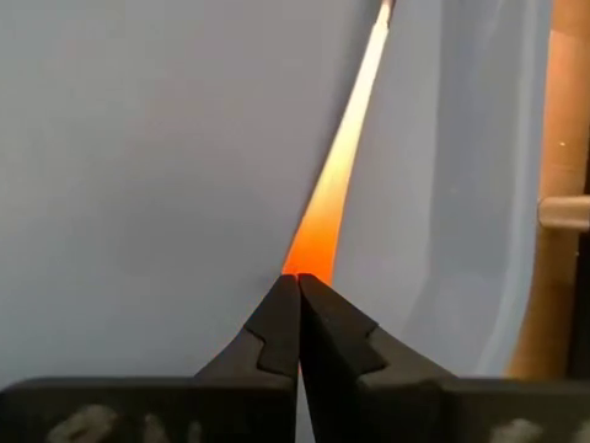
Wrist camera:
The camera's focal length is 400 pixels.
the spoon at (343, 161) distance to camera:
13 cm
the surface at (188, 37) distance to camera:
11 cm
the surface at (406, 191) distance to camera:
13 cm
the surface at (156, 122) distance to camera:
11 cm
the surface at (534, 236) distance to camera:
15 cm
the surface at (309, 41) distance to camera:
12 cm
